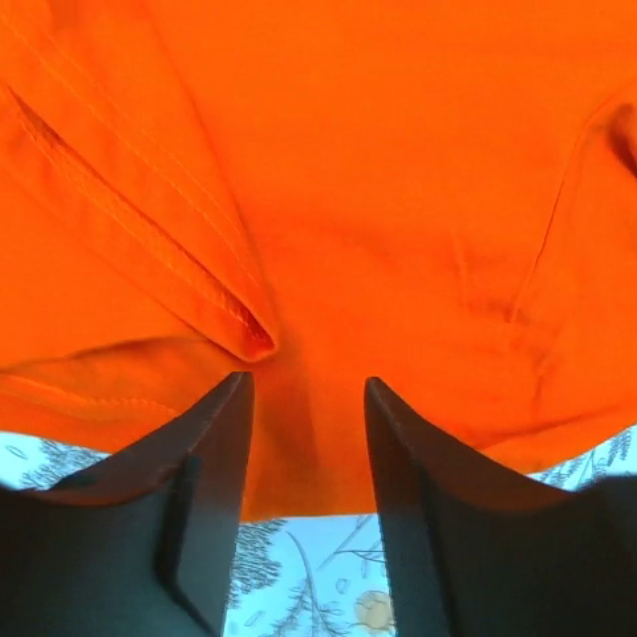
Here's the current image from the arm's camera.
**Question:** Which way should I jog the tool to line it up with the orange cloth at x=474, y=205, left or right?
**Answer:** right

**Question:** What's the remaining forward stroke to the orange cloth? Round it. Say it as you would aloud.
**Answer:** seven centimetres

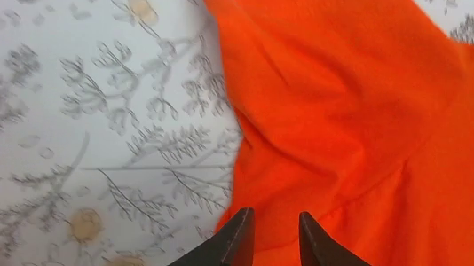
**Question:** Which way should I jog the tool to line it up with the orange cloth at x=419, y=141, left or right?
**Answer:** right

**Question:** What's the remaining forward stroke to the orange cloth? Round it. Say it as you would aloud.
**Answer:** eight centimetres

